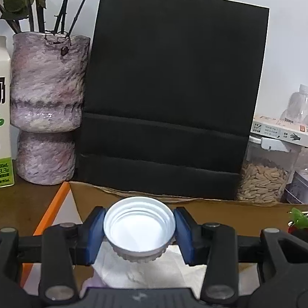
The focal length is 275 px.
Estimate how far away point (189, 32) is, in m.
0.359
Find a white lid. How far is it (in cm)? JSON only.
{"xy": [139, 227], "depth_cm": 13.1}
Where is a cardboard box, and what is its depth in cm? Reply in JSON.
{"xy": [239, 214], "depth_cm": 30.9}
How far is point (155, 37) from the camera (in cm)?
36.3
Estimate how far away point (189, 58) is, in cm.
36.9
